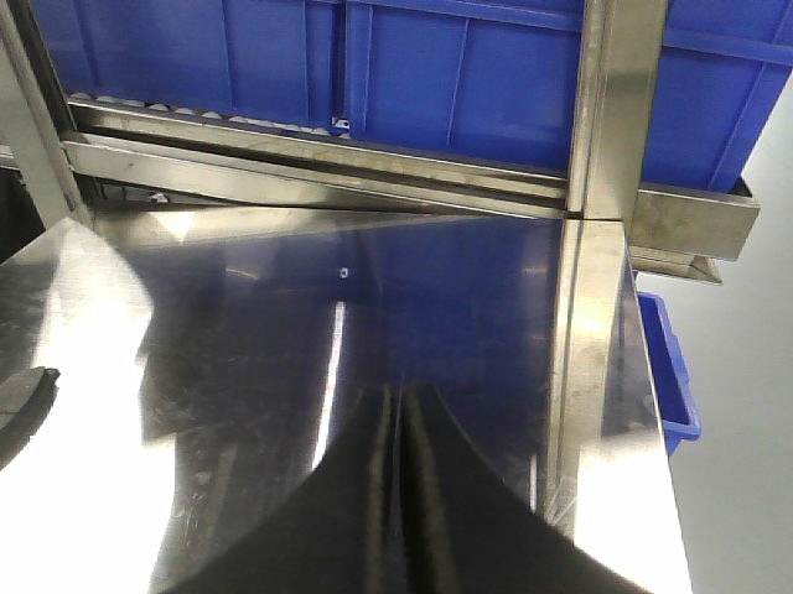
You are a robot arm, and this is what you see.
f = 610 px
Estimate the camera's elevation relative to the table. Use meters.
0.312 metres.

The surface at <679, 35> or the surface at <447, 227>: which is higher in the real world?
The surface at <679, 35>.

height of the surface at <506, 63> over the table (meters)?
0.135 metres.

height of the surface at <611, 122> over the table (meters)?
0.107 metres.

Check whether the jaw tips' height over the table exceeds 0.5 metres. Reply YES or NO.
NO.

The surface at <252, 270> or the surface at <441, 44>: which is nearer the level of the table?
The surface at <252, 270>.

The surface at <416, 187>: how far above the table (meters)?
0.018 metres.

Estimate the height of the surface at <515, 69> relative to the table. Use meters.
0.129 metres.

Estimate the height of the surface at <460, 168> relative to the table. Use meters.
0.033 metres.

